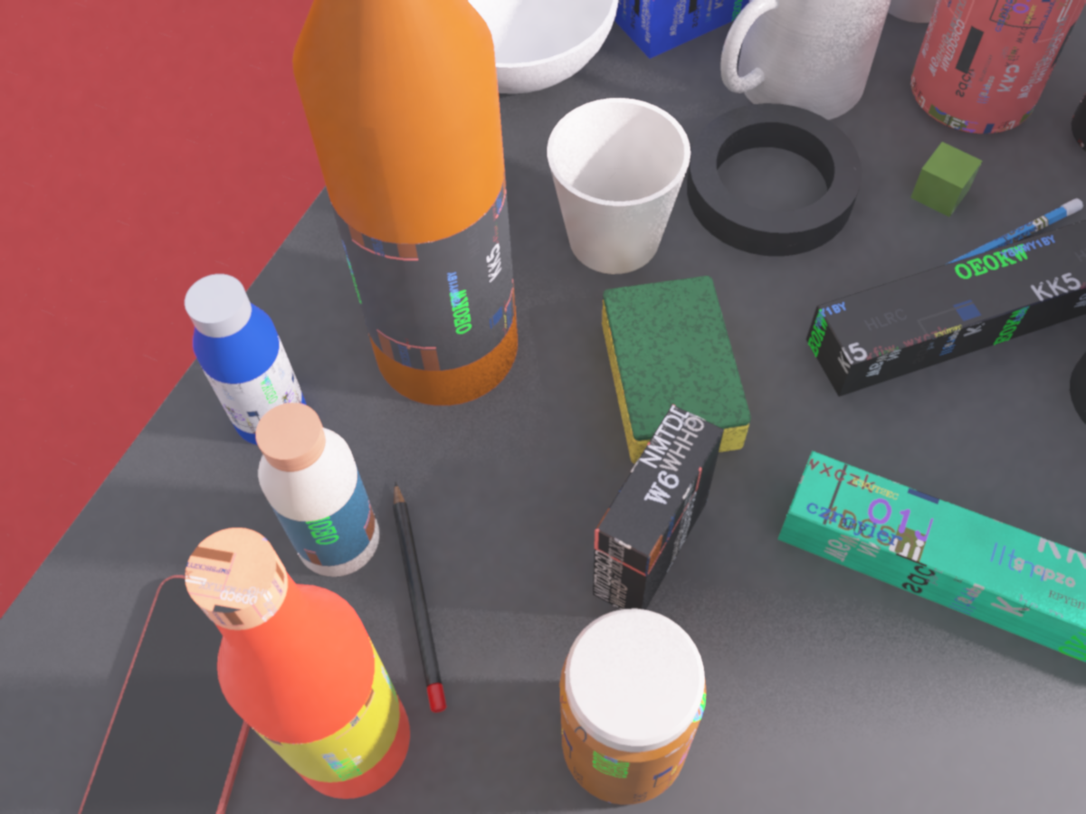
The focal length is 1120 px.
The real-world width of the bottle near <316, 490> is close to 4.4 centimeters.
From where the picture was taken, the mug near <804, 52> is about 72.2 centimeters away.
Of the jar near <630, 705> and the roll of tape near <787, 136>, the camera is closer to the jar.
